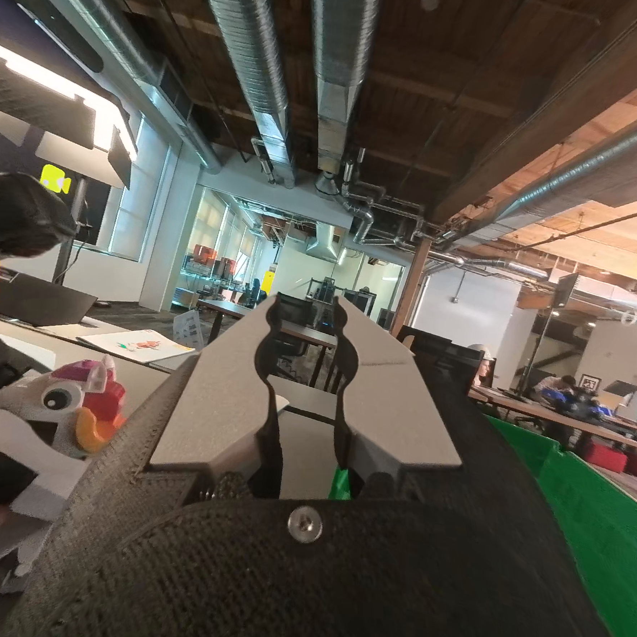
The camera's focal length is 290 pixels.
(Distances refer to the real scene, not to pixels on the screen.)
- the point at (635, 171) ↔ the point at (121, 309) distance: 5807 millimetres
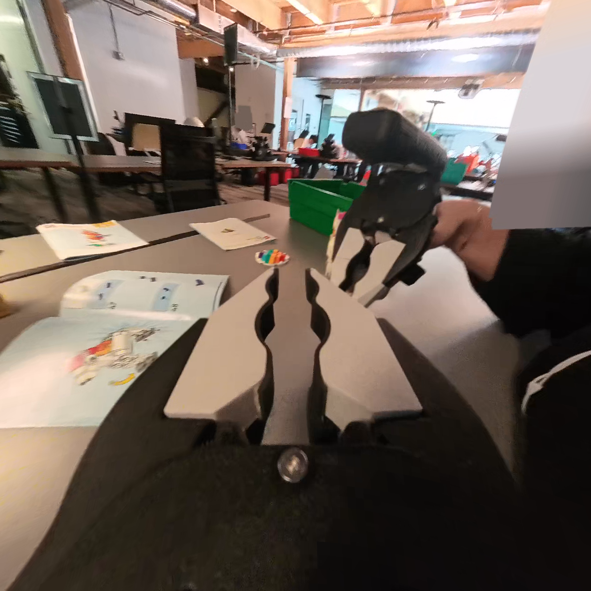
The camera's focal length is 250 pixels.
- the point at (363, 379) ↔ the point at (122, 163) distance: 2595 millimetres
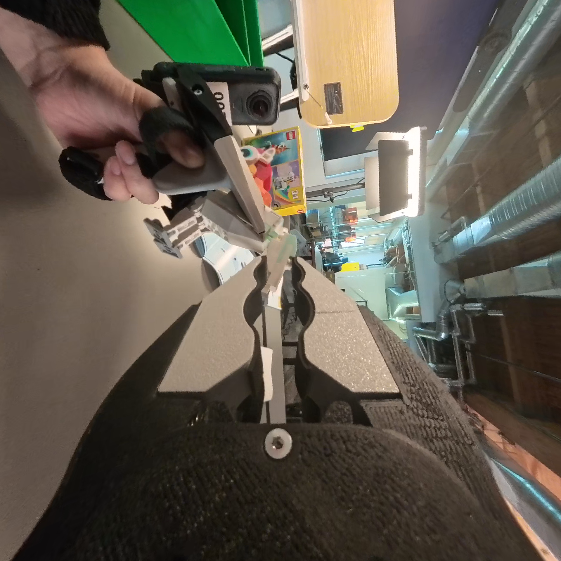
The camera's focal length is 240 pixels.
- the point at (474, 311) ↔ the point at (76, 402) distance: 4754 millimetres
